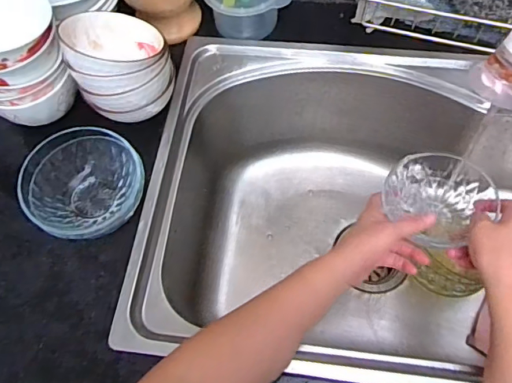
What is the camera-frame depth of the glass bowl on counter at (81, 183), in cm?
49.8
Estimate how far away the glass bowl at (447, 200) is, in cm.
53.9
